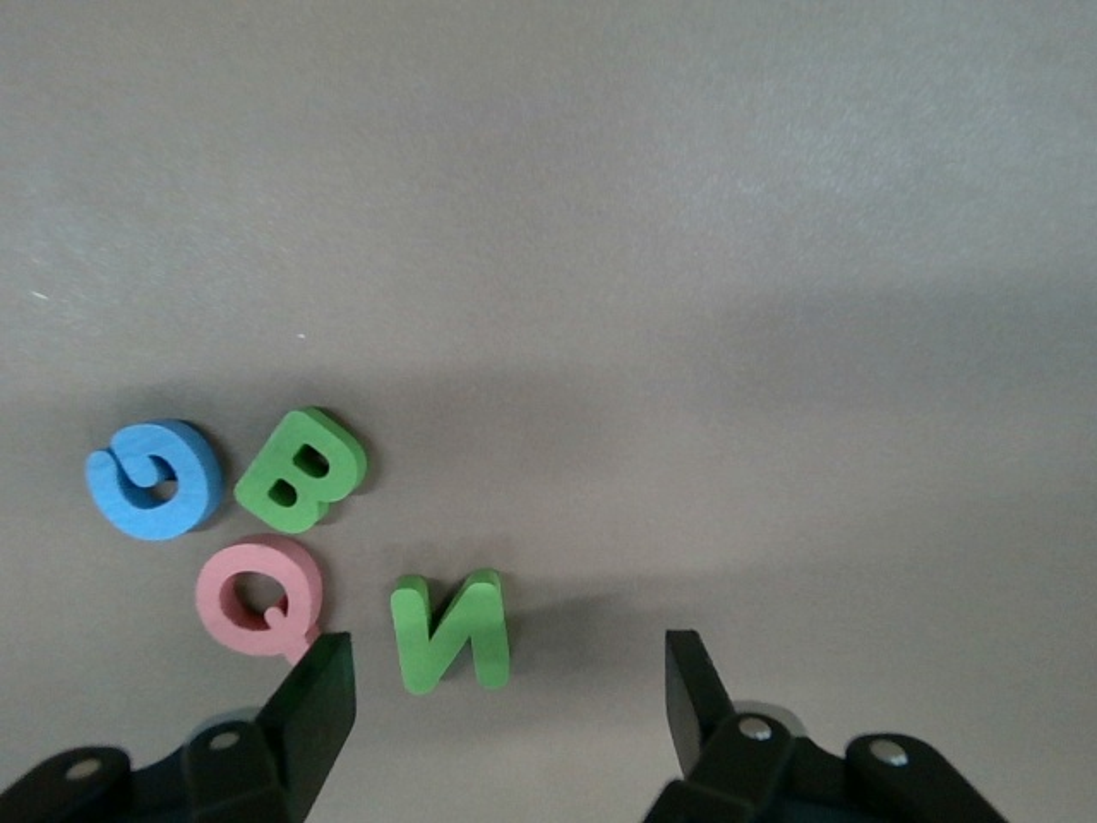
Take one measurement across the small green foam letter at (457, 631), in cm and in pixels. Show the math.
True span ≈ 3.0 cm
Endpoints: (397, 637), (506, 627)
Span in pixels = √((506 − 397)² + (637 − 627)²) = 109 px
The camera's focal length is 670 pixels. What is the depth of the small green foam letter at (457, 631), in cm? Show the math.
Depth = focal length × true span ÷ span in pixels = 670 × 3.0 ÷ 109 = 18.4 cm
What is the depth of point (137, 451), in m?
0.172
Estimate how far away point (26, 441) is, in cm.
18.1
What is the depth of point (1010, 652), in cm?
18.5
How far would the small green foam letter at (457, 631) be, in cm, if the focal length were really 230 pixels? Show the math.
Depth = focal length × true span ÷ span in pixels = 230 × 3.0 ÷ 109 = 6.3 cm
